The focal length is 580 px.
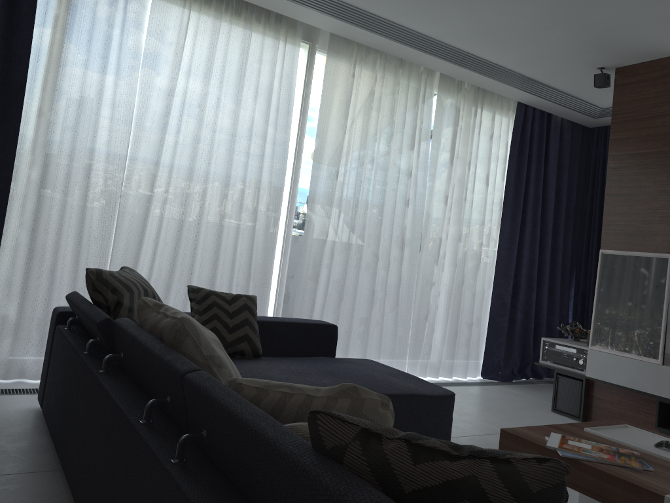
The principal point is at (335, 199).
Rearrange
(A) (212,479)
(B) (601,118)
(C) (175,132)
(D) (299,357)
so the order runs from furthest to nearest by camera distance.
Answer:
1. (B) (601,118)
2. (C) (175,132)
3. (D) (299,357)
4. (A) (212,479)

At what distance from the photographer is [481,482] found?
814 millimetres

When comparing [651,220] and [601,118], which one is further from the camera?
[601,118]

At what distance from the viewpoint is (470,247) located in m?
5.14

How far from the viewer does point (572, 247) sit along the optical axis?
5880 millimetres

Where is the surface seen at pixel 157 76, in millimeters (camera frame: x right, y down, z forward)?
(-1141, -793, 3712)

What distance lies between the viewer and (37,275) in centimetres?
334

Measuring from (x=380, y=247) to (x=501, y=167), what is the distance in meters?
1.57

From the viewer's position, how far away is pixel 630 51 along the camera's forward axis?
3940 millimetres

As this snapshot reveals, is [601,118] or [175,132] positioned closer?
[175,132]

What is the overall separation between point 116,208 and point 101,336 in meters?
1.59

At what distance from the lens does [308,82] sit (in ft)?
14.4

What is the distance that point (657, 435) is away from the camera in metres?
2.43

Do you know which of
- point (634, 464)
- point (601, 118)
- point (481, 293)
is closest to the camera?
point (634, 464)

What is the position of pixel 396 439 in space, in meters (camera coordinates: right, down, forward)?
(0.10, 0.38, 0.91)

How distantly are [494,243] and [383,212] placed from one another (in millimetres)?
1343

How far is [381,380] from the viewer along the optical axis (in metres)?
3.01

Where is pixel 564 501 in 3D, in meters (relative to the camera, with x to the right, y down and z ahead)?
(0.31, 0.41, 0.79)

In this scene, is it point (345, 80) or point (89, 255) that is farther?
point (345, 80)

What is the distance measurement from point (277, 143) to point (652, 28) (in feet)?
8.32

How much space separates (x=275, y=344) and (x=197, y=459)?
213cm

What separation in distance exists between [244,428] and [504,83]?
14.3ft

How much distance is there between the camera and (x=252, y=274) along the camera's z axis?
405cm
